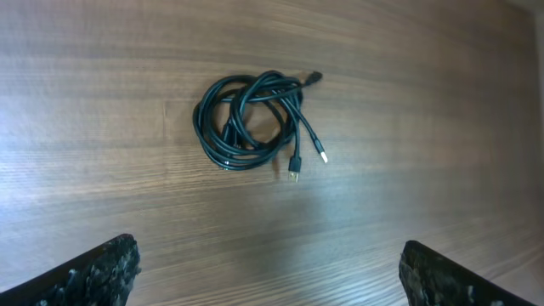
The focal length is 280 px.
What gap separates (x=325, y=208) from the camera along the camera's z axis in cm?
40.2

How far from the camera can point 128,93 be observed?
0.956 feet

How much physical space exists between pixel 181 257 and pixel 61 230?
0.119 meters

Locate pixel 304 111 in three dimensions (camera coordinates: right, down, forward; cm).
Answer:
(4.5, -5.9, 39.1)

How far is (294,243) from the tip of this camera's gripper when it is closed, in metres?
0.296

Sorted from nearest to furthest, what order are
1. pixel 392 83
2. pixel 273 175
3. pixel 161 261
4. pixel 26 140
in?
pixel 26 140 → pixel 161 261 → pixel 273 175 → pixel 392 83

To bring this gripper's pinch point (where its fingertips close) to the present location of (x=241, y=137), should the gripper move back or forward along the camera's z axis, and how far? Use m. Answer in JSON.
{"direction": "forward", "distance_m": 0.225}

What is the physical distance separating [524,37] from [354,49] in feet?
1.959

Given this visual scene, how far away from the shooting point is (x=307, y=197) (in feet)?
1.273

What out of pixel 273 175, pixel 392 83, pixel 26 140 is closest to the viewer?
pixel 26 140

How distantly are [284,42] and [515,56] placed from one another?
66.8 centimetres

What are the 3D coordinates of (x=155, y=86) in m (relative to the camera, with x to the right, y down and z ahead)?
(-0.129, -0.075, 0.304)

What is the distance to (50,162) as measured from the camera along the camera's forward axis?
0.259 meters

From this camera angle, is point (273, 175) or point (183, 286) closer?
point (183, 286)

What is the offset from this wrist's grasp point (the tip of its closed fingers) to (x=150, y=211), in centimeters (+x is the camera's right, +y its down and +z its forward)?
(-13.1, 2.8, 20.1)

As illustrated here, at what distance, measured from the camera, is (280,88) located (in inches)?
13.38

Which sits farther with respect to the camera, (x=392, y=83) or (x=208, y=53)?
(x=392, y=83)

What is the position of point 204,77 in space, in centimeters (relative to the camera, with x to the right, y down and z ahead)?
(-8.1, -9.1, 32.9)

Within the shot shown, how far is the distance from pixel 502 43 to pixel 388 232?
0.570 meters

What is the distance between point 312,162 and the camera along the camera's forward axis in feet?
1.293

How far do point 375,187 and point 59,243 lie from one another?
16.41 inches

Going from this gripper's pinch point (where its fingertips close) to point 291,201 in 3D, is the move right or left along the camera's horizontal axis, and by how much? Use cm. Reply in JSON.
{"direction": "right", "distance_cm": 2.7}

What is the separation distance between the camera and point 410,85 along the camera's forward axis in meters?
0.496

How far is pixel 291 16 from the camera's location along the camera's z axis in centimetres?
38.7

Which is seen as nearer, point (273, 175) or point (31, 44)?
point (31, 44)

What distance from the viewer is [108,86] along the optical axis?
11.14 inches

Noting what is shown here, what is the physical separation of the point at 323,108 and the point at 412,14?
28.6 centimetres
